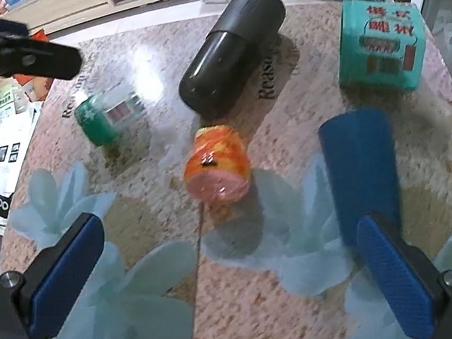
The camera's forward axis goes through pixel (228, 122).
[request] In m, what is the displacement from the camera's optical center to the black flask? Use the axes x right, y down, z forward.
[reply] [0.001, -0.082, 0.333]
